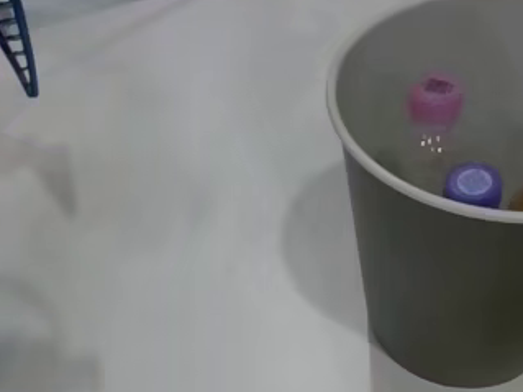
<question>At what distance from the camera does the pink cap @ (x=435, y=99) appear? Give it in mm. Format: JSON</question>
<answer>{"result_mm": 443}</answer>
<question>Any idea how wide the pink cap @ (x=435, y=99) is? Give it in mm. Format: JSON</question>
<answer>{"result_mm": 36}</answer>
